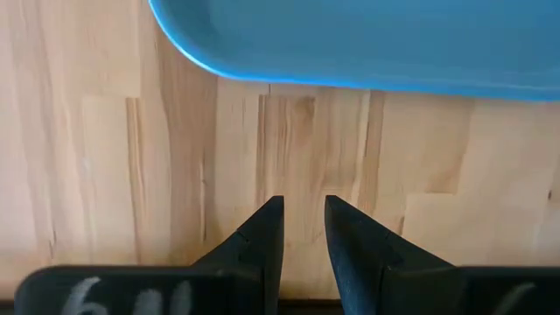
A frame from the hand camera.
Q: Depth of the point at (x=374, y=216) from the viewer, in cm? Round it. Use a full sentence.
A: The point at (x=374, y=216) is at a depth of 25 centimeters.
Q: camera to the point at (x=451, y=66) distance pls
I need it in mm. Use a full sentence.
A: The point at (x=451, y=66) lies at roughly 223 millimeters from the camera.
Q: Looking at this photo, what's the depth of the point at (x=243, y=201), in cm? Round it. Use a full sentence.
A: The depth of the point at (x=243, y=201) is 24 centimeters.
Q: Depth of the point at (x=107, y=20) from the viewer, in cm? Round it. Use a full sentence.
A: The distance from the camera to the point at (x=107, y=20) is 20 centimeters.
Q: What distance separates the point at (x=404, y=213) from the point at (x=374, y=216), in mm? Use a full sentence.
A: Measured in 3D, the distance from the point at (x=404, y=213) to the point at (x=374, y=216) is 28 millimeters.
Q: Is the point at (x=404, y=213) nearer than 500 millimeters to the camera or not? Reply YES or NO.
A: YES
